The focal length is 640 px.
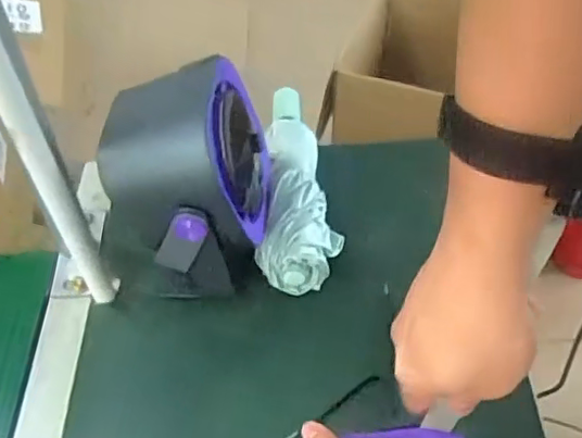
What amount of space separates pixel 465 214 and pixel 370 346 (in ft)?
1.13

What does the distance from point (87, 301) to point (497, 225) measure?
1.470 feet

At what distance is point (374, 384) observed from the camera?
0.55 metres

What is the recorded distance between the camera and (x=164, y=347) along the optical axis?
60.0 cm

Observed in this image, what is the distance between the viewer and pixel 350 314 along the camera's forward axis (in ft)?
2.02

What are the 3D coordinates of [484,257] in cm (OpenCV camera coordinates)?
(8.7, 1.7, 28.4)

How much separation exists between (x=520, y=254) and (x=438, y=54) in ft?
4.98

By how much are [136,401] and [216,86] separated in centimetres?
28.8

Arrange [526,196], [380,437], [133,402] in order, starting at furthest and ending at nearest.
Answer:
[133,402], [380,437], [526,196]

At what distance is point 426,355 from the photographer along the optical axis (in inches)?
12.92

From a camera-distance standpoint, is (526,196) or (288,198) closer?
(526,196)

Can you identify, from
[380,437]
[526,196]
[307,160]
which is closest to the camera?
[526,196]

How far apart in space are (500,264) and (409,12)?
148.7 centimetres

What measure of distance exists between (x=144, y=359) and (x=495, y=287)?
1.304 feet

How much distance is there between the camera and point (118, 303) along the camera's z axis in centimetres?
62.0

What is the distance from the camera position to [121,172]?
1.780 feet

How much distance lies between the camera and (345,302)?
0.62 m

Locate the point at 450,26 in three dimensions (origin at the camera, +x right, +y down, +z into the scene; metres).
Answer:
(0.415, -0.500, 1.678)

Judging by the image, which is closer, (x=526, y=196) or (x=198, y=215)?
(x=526, y=196)

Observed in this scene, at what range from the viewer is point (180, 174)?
55.1 cm

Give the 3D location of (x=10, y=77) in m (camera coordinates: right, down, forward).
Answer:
(-0.181, -0.091, 0.431)

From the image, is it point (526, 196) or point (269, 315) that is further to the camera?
point (269, 315)

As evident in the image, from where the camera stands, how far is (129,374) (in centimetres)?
59.0
